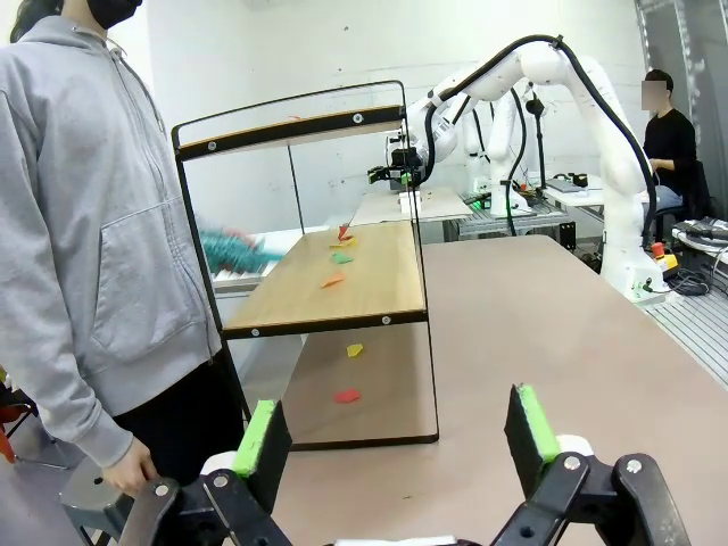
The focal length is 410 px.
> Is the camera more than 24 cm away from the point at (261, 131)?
Yes.
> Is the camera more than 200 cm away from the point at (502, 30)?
Yes.
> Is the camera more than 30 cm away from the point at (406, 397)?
Yes.
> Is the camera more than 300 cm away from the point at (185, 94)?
No.
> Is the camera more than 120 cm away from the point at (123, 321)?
No.
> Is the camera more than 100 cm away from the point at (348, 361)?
No.
